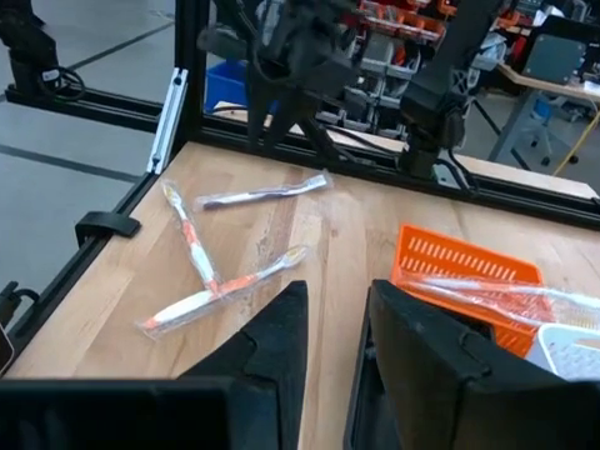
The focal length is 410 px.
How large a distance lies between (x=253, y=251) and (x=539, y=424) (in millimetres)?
412

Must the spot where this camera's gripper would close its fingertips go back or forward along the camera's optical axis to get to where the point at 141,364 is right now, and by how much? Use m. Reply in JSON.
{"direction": "forward", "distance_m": 0.205}

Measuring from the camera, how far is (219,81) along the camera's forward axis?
7.107 feet

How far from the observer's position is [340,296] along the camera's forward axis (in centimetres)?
41.8

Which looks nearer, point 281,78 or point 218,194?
point 281,78

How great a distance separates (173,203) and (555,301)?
0.41 metres

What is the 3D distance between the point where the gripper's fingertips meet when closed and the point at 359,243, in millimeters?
393

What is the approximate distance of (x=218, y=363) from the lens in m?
0.06

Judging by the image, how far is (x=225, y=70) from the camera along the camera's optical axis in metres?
2.36

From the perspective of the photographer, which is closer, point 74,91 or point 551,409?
point 551,409

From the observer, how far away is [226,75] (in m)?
2.34

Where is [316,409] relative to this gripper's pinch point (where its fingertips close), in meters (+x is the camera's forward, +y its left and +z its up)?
(0.205, -0.003, -0.125)

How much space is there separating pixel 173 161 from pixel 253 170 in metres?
0.11

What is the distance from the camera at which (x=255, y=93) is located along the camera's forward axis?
1.274ft

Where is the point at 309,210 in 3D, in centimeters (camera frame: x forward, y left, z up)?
(53.1, -1.2, 1.9)

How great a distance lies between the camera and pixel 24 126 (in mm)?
2129

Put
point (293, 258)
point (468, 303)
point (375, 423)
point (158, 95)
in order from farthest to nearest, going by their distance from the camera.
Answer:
1. point (158, 95)
2. point (293, 258)
3. point (468, 303)
4. point (375, 423)

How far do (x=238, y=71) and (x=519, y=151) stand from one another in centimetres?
232.5

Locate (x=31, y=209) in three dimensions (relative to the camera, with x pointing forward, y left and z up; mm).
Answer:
(1624, 1093, 64)

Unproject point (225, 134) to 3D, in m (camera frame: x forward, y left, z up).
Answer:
(0.624, 0.115, 0.140)

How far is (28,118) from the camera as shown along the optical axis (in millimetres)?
2205

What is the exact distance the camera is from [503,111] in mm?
3759

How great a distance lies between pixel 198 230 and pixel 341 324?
0.632ft

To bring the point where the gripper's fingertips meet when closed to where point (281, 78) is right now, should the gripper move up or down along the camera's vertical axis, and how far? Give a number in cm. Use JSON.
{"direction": "up", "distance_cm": 15.7}

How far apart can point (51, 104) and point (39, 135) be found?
5.857 ft

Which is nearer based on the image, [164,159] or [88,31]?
[164,159]

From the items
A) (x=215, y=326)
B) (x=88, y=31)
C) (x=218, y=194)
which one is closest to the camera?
(x=215, y=326)
